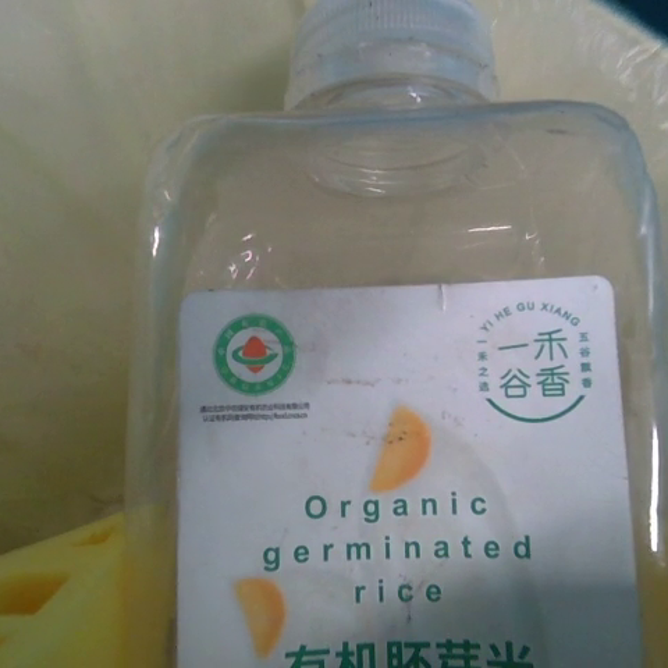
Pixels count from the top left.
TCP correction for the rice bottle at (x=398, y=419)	0.2 cm left / 3.3 cm up
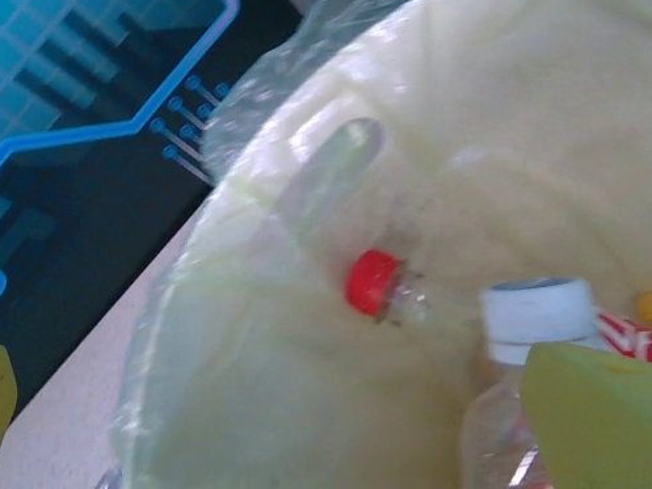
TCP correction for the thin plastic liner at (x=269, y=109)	0.3 cm right / 0.7 cm up
